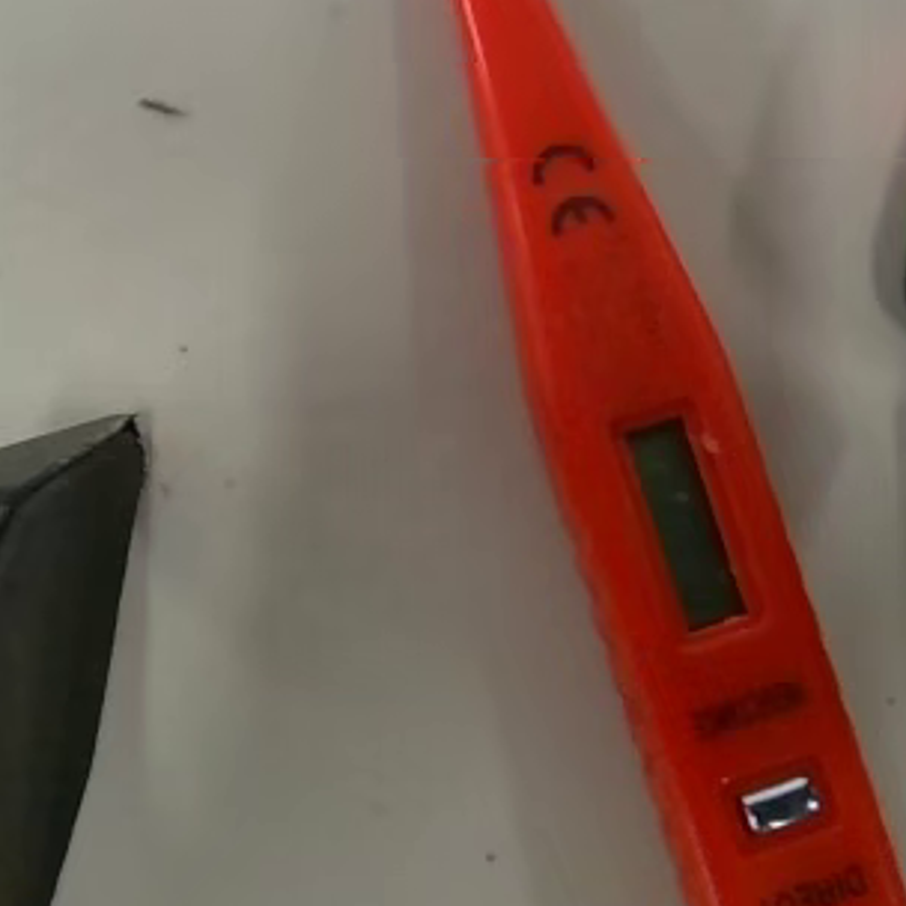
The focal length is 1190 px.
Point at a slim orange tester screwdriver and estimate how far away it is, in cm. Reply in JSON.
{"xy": [752, 755], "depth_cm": 9.4}
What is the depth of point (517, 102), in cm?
10.1
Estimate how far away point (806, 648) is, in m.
0.095
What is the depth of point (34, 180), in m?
0.103
